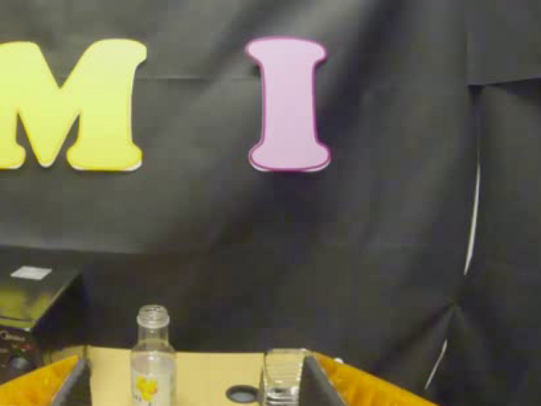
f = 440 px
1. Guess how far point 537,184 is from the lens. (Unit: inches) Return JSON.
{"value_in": 28.4}
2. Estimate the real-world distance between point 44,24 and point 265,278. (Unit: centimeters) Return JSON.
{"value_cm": 75.8}
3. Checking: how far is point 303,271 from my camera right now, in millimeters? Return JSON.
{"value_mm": 863}
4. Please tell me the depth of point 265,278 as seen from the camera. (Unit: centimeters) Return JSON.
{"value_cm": 85.0}
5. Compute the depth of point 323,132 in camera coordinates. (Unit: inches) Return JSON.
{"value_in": 33.2}
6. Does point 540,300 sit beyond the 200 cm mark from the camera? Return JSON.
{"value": false}
